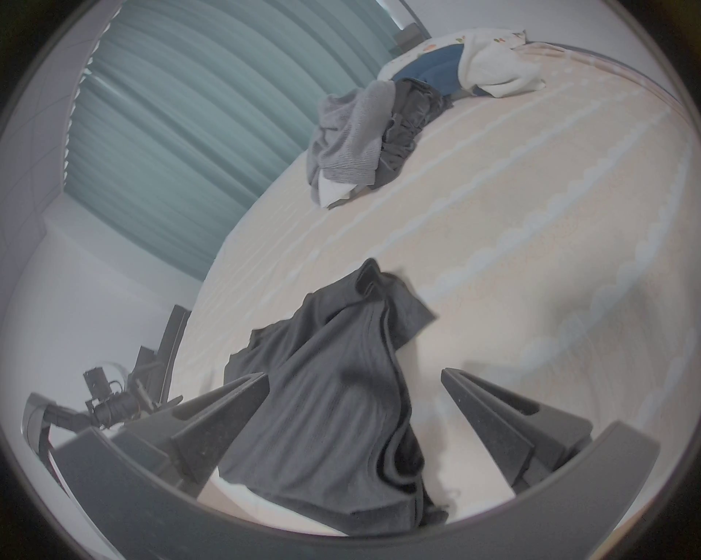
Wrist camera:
**Question:** depth from camera for point (426, 388)
Measure in cm. Say it as you would aloud.
**Answer:** eleven centimetres

**Question:** Straight-line distance, point (353, 427) to point (340, 195) (cm)? Say it as you would aloud.
**Answer:** twenty-eight centimetres

**Question:** Looking at this photo, is point (340, 195) or point (353, 427) farther from where the picture was taken?
**Answer:** point (340, 195)

**Question:** I want to know how far point (468, 236) is from point (426, 388). Measure in cm. Say it as you would aloud.
**Answer:** twelve centimetres

**Question:** Report the depth value at point (473, 194). Measure in cm. Say it as you would aloud.
**Answer:** fifteen centimetres

**Question:** How far into the scene is point (468, 236), counting from the camera (cm)? Say it as you would aloud.
**Answer:** fourteen centimetres

**Question:** Which of the two, point (458, 144) or point (301, 149), is further from the camera?
**Answer:** point (301, 149)

**Question:** Any idea how far point (301, 149) is from point (473, 194) (cm)? Say it as you would aloud.
**Answer:** one hundred fifty centimetres

